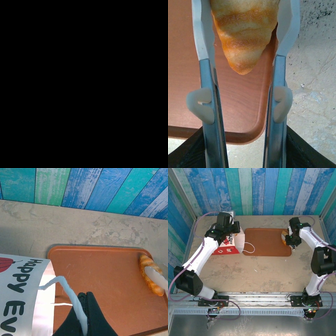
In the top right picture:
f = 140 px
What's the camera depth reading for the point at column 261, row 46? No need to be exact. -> 13 centimetres.
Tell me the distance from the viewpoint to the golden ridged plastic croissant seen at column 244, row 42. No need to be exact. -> 13 centimetres.
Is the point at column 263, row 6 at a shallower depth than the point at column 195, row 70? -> Yep.
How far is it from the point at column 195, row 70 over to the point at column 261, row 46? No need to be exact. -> 9 centimetres.
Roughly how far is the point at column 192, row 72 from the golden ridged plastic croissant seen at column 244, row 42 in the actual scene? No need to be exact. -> 8 centimetres.
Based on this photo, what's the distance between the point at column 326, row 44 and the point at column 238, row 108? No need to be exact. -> 13 centimetres.
